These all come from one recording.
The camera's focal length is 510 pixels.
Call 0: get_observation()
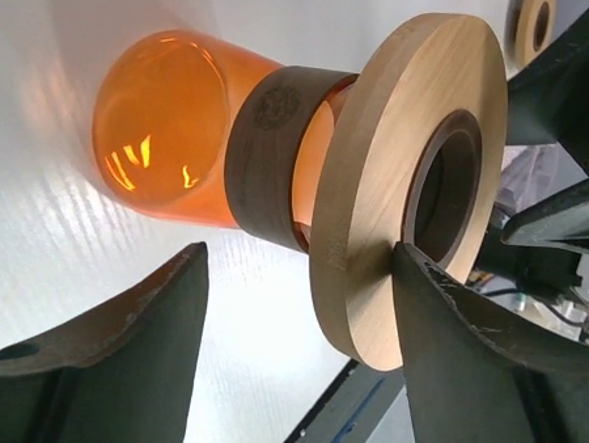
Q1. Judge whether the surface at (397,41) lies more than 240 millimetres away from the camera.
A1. no

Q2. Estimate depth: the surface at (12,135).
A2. 192 millimetres

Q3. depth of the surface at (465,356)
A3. 81 millimetres

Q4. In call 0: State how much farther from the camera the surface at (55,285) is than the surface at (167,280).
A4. 113 millimetres

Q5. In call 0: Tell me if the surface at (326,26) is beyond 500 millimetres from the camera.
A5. no

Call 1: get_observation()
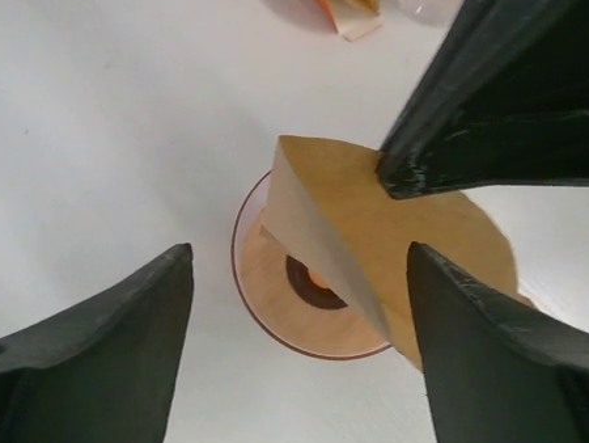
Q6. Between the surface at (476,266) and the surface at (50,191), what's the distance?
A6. 459 millimetres

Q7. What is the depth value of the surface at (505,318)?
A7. 88 millimetres

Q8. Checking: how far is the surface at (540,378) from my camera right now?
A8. 65 millimetres

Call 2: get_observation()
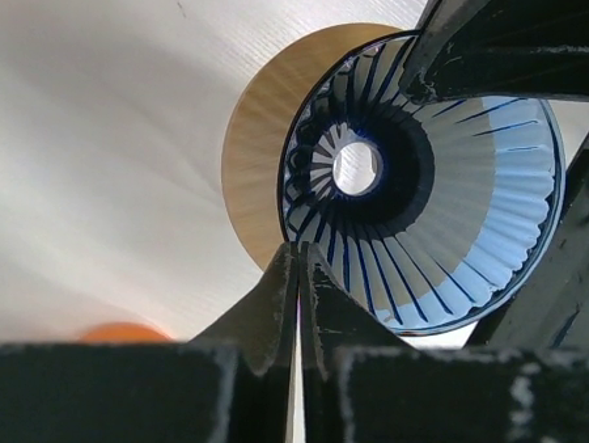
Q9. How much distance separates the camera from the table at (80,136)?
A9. 312 millimetres

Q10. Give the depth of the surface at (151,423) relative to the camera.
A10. 32 millimetres

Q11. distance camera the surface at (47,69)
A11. 303 millimetres

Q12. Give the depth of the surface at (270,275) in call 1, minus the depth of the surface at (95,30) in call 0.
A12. 136 millimetres

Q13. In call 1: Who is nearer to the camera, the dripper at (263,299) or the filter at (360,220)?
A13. the filter

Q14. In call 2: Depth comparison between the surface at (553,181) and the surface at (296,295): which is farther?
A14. the surface at (553,181)

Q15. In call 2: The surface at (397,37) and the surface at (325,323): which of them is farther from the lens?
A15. the surface at (397,37)

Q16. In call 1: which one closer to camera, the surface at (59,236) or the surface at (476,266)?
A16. the surface at (476,266)

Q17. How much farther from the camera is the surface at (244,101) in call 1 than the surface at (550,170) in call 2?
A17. 340 millimetres

